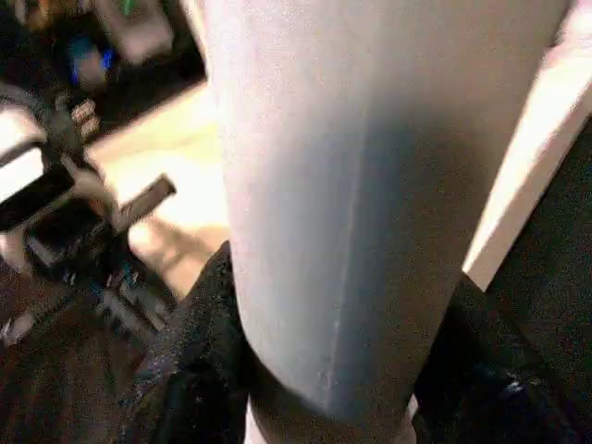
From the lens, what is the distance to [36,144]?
187 millimetres

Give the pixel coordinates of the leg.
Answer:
(370, 203)

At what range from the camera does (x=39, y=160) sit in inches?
7.30
